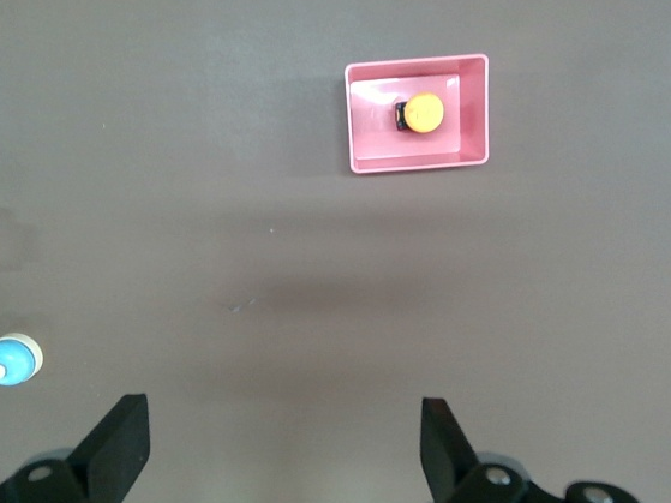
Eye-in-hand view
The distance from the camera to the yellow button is 18 inches.
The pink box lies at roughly 20 inches from the camera.
